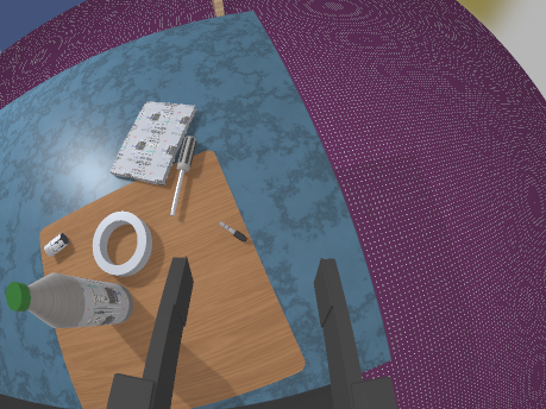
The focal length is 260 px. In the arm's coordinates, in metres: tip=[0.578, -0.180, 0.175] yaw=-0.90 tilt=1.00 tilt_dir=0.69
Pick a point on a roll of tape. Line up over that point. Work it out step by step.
Roll of tape: pixel (104, 240)
Where the gripper would land if lowered vertically: (261, 288)
Gap right in the picture ≈ -0.270 m
Gap up in the picture ≈ 0.065 m
Picture right, in the arm's axes = (cos(yaw), sin(yaw)) = (cos(-0.90), sin(-0.90)) = (0.622, -0.783)
Picture up, in the arm's axes = (-sin(yaw), cos(yaw)) = (0.783, 0.622)
Move = gap right · picture right + gap up · picture up = -0.270 · (0.622, -0.783) + 0.065 · (0.783, 0.622) = (-0.117, 0.252) m
Target = tip + move = (0.578, -0.180) + (-0.117, 0.252) = (0.461, 0.072) m
Distance to move = √((-0.117)² + 0.252²) = 0.278 m
Lined up already (within 0.02 m)? 0.278 ≥ 0.02, so no
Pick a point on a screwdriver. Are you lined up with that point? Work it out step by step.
Screwdriver: pixel (183, 165)
Where the gripper would land if lowered vertically: (261, 288)
Gap right in the picture ≈ -0.129 m
Gap up in the picture ≈ 0.196 m
Picture right, in the arm's axes = (cos(yaw), sin(yaw)) = (cos(-0.90), sin(-0.90)) = (0.622, -0.783)
Picture up, in the arm's axes = (-sin(yaw), cos(yaw)) = (0.783, 0.622)
Move = gap right · picture right + gap up · picture up = -0.129 · (0.622, -0.783) + 0.196 · (0.783, 0.622) = (0.073, 0.223) m
Target = tip + move = (0.578, -0.180) + (0.073, 0.223) = (0.651, 0.043) m
Distance to move = √(0.073² + 0.223²) = 0.235 m
Lined up (within 0.02 m)? 0.235 ≥ 0.02, so no
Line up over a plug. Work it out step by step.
Plug: pixel (233, 232)
Where the gripper would land if lowered vertically: (261, 288)
Gap right in the picture ≈ -0.042 m
Gap up in the picture ≈ 0.084 m
Picture right, in the arm's axes = (cos(yaw), sin(yaw)) = (cos(-0.90), sin(-0.90)) = (0.622, -0.783)
Picture up, in the arm's axes = (-sin(yaw), cos(yaw)) = (0.783, 0.622)
Move = gap right · picture right + gap up · picture up = -0.042 · (0.622, -0.783) + 0.084 · (0.783, 0.622) = (0.040, 0.085) m
Target = tip + move = (0.578, -0.180) + (0.040, 0.085) = (0.618, -0.095) m
Distance to move = √(0.040² + 0.085²) = 0.094 m
Lined up already (within 0.02 m)? 0.094 ≥ 0.02, so no
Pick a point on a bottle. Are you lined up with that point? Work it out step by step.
Bottle: pixel (71, 301)
Where the gripper would land if lowered vertically: (261, 288)
Gap right in the picture ≈ -0.207 m
Gap up in the picture ≈ -0.036 m
Picture right, in the arm's axes = (cos(yaw), sin(yaw)) = (cos(-0.90), sin(-0.90)) = (0.622, -0.783)
Picture up, in the arm's axes = (-sin(yaw), cos(yaw)) = (0.783, 0.622)
Move = gap right · picture right + gap up · picture up = -0.207 · (0.622, -0.783) + (-0.036) · (0.783, 0.622) = (-0.157, 0.140) m
Target = tip + move = (0.578, -0.180) + (-0.157, 0.140) = (0.421, -0.040) m
Distance to move = √((-0.157)² + 0.140²) = 0.210 m
Lined up (within 0.02 m)? 0.210 ≥ 0.02, so no
